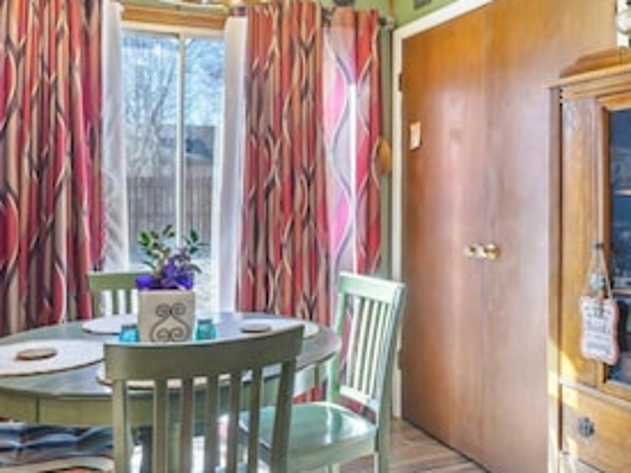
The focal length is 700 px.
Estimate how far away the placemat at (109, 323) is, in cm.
244.7
